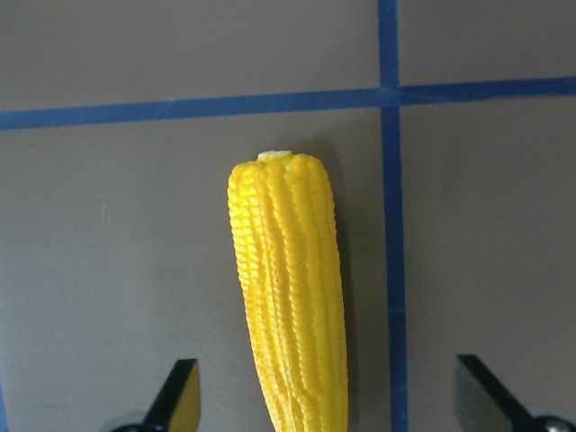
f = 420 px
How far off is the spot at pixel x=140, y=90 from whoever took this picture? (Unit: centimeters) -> About 22.1 cm.
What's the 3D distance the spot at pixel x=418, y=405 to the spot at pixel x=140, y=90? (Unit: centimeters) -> About 23.5 cm.
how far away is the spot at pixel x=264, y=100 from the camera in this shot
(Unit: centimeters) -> About 22.0 cm.
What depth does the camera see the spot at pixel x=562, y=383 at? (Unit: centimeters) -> About 23.6 cm.
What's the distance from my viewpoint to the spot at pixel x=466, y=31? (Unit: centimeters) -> About 21.2 cm.
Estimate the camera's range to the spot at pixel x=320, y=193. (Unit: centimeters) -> About 19.1 cm.
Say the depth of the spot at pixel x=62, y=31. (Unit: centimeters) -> About 21.9 cm.
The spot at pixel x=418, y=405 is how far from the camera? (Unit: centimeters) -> About 24.1 cm.
